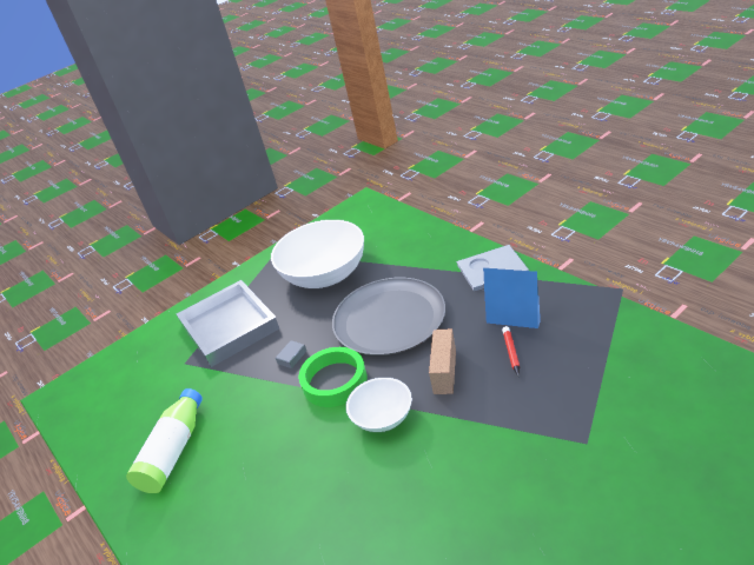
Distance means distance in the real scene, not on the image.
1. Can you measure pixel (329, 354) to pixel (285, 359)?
69 millimetres
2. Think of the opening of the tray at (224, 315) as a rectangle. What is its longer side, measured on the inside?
121 millimetres
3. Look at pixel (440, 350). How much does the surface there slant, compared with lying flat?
0°
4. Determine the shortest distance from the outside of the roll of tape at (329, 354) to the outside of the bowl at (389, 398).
14 millimetres
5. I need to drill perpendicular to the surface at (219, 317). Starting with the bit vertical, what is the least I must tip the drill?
0°
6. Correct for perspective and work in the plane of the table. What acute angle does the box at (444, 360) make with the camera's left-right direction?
82°
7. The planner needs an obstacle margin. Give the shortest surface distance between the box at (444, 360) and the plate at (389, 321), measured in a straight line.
20 millimetres
